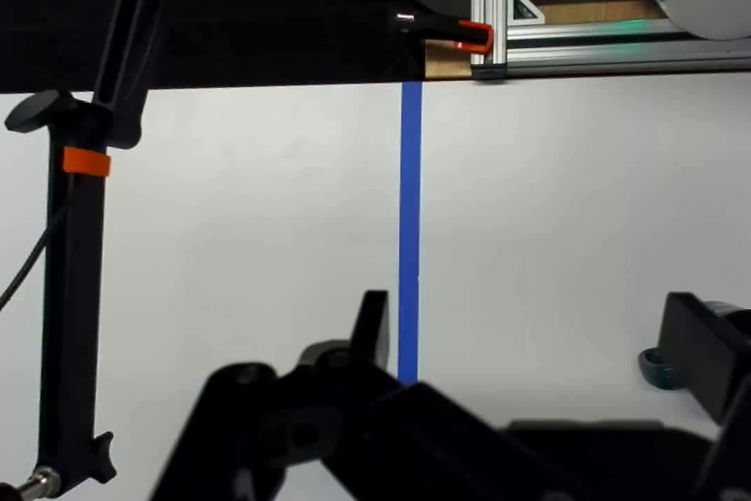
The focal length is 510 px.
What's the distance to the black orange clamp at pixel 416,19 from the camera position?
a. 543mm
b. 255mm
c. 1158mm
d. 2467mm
a
